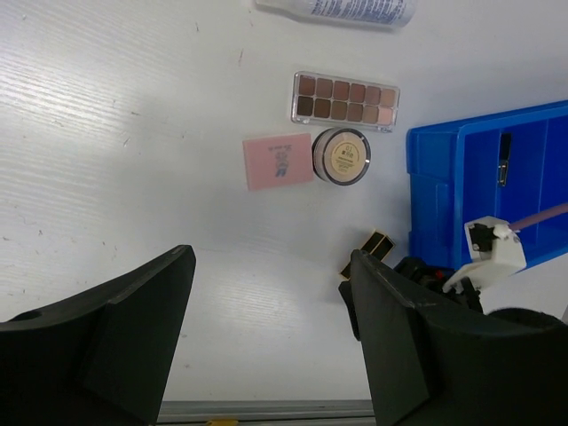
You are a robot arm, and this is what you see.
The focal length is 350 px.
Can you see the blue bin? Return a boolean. True
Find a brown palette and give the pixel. (346, 101)
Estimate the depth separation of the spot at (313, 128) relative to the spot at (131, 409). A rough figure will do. 289 millimeters, approximately.
